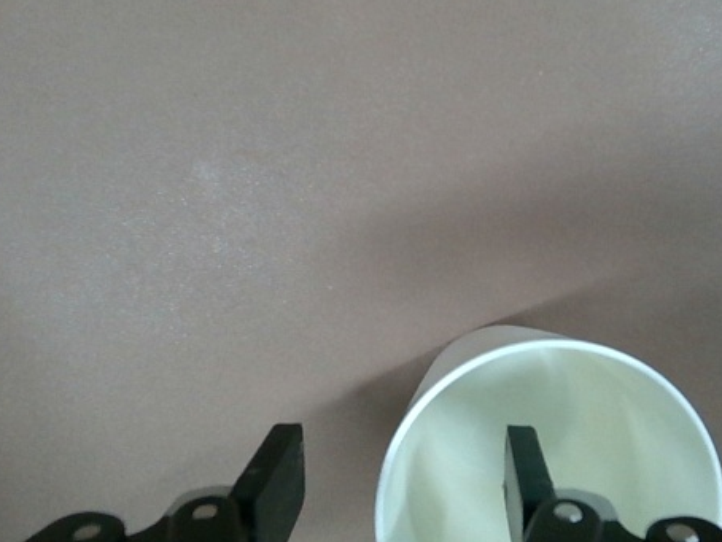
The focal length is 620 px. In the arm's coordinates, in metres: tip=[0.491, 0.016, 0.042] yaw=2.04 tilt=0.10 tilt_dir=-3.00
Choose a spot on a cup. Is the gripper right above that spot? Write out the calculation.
Cup: pixel (624, 437)
Spot straight below the gripper: (402, 478)
Gap right in the image ≈ 0.066 m
Gap up in the image ≈ 0.004 m
Image right, in the arm's axes = (cos(yaw), sin(yaw)) = (cos(2.04), sin(2.04)) = (-0.452, 0.892)
Image up, in the arm's axes = (-sin(yaw), cos(yaw)) = (-0.892, -0.452)
Move = gap right × image right + gap up × image up = 0.066 × (-0.452, 0.892) + 0.004 × (-0.892, -0.452) = (-0.033, 0.057) m
New position = tip + move = (0.491, 0.016) + (-0.033, 0.057) = (0.458, 0.073) m
Distance to move = √((-0.033)² + 0.057²) = 0.066 m
Lined up (within 0.02 m)? 0.066 ≥ 0.02, so no
